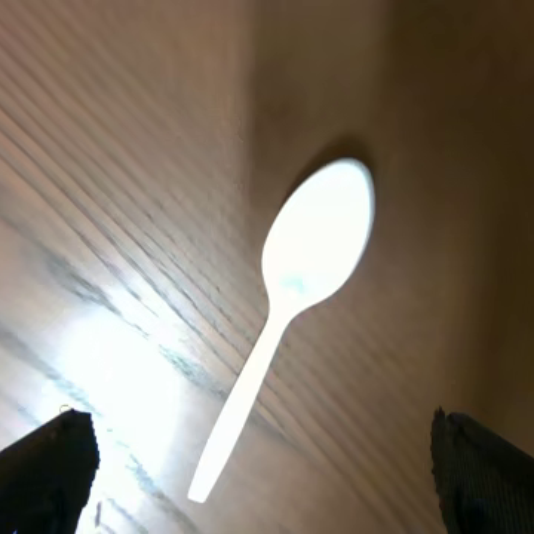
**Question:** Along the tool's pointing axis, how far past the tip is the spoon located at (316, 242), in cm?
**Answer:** 11.0 centimetres.

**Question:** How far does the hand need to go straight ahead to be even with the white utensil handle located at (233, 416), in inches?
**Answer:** 3.7 inches.

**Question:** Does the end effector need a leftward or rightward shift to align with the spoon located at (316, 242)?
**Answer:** Right.

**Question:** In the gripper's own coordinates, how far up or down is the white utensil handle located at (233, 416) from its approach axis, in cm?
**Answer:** 8.3 centimetres down.

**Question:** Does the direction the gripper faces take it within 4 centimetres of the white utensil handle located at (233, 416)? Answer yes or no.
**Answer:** No.

